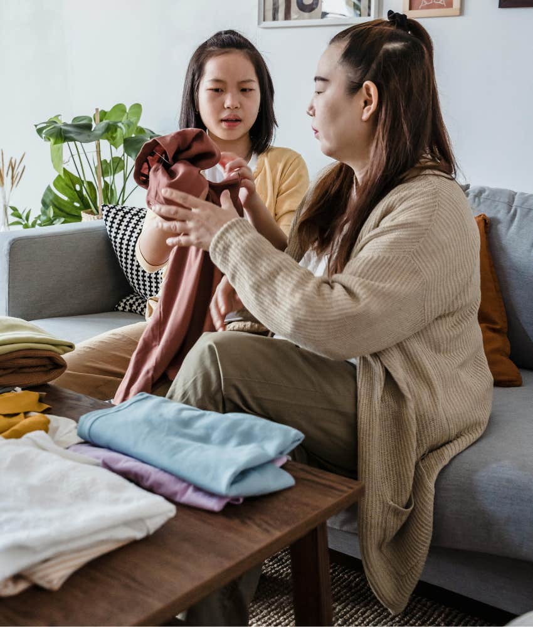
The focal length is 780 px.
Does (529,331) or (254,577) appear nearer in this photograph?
(254,577)

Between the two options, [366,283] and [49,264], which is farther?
[49,264]

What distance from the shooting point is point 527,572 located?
1394 mm

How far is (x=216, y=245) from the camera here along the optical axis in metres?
1.32

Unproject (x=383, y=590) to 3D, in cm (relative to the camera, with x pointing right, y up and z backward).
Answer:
(20, -48, -137)

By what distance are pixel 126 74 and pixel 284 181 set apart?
1644 millimetres

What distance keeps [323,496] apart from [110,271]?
1.78m

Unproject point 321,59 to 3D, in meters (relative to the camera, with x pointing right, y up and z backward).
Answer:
(0.11, 0.49, -1.51)

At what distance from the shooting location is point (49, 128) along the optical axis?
2.98 meters

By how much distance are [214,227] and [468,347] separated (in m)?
0.53

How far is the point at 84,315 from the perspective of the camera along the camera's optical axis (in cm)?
262

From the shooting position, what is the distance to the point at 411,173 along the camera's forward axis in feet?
4.66

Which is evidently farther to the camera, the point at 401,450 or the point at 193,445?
the point at 401,450

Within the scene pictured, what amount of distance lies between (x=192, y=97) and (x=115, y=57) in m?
1.55

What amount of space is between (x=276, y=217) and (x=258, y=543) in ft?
4.30

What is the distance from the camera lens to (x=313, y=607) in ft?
3.52

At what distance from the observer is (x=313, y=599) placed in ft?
3.52

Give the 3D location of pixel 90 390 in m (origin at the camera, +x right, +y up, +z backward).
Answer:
(-0.43, -0.19, -1.93)

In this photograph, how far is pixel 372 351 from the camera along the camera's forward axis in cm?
130

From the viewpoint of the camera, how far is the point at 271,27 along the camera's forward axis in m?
2.87

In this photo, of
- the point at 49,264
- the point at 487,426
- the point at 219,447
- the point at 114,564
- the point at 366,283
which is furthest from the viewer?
the point at 49,264

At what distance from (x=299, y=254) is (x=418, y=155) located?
0.35 m

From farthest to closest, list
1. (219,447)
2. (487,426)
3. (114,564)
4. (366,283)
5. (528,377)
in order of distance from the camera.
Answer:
1. (528,377)
2. (487,426)
3. (366,283)
4. (219,447)
5. (114,564)
